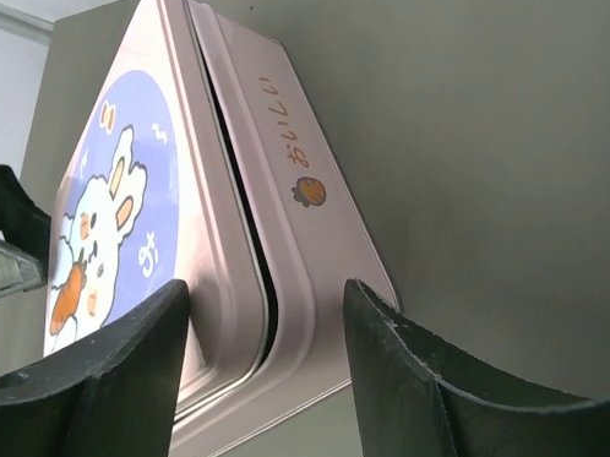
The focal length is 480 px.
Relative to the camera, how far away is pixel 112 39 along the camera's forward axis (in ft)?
1.435

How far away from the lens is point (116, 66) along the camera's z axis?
0.231 meters

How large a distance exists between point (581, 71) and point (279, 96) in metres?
0.111

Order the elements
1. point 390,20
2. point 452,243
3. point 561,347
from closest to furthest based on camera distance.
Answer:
1. point 561,347
2. point 452,243
3. point 390,20

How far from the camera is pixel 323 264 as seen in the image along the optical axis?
0.153 m

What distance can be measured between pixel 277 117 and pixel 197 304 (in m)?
0.087

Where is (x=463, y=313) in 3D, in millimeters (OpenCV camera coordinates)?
(50, 27, 156)

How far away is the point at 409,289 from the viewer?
0.171 meters

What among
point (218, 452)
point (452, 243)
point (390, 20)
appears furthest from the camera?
point (218, 452)

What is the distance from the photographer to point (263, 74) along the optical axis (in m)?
0.208

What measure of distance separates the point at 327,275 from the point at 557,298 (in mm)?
65

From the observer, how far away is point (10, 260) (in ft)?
0.867

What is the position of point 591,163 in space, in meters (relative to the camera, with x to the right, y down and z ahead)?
(0.079, -0.018, 0.135)

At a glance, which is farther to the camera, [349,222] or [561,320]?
[349,222]

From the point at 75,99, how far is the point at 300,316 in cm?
46.5

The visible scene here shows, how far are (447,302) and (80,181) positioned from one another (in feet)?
0.658

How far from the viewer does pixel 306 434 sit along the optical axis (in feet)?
0.645

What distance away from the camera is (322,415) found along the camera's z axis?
0.192 m

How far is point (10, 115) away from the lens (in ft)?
2.208

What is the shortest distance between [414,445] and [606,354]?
77 mm

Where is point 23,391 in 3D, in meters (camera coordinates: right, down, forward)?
(-0.039, 0.023, 0.064)

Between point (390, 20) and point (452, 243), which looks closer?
point (452, 243)

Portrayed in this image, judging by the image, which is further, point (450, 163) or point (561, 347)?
point (450, 163)
